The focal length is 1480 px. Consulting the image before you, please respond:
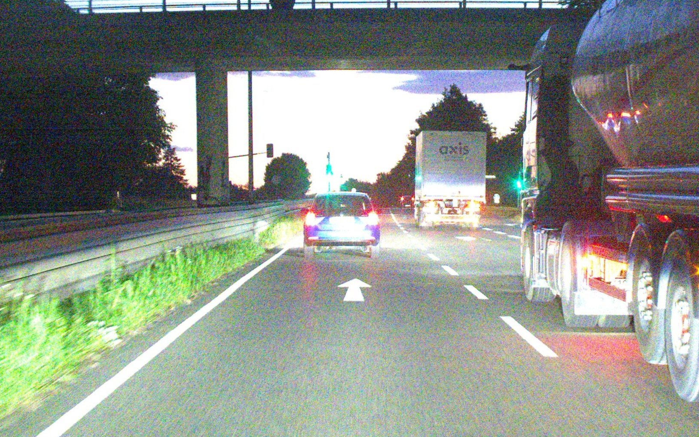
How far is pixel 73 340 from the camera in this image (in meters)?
11.2

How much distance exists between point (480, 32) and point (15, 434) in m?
28.1

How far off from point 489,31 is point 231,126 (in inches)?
273

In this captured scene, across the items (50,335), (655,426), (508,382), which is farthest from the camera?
(508,382)

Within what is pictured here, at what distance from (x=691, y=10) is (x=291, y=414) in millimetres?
4034

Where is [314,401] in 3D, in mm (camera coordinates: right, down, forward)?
(-245, 1262, 10291)

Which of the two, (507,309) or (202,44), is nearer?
(507,309)

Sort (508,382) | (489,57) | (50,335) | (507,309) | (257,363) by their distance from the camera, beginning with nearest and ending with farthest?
(50,335) → (508,382) → (257,363) → (507,309) → (489,57)

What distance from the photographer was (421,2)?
35139mm

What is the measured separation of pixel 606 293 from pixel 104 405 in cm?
624

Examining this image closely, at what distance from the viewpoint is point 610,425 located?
940cm

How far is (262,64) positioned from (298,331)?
2519 cm

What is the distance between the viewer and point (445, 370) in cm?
1208

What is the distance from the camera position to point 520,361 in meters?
12.6

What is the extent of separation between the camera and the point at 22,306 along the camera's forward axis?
36.6 feet

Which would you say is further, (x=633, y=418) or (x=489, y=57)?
(x=489, y=57)

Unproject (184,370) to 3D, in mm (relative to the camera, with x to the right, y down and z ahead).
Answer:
(-1331, 1213, 11904)

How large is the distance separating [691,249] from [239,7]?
26.1 meters

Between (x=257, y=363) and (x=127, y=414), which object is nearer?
(x=127, y=414)

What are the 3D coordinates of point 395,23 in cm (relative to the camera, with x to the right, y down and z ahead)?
(111, -466, 3547)

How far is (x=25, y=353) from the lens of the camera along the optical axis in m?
10.0

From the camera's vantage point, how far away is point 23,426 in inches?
357

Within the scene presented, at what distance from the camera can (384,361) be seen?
12.6m
